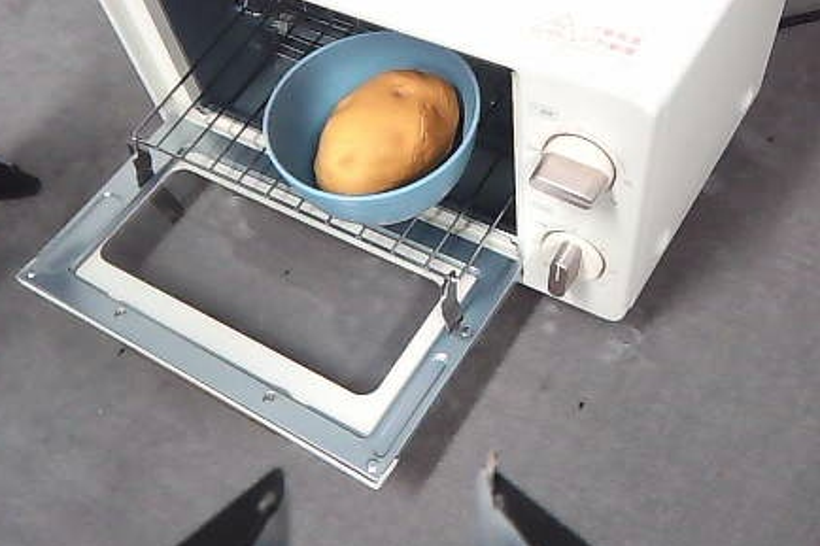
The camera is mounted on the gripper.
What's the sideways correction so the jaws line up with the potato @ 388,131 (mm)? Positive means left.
-3

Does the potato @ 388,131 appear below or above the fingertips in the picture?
above

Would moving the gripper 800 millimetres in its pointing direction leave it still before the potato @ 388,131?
no

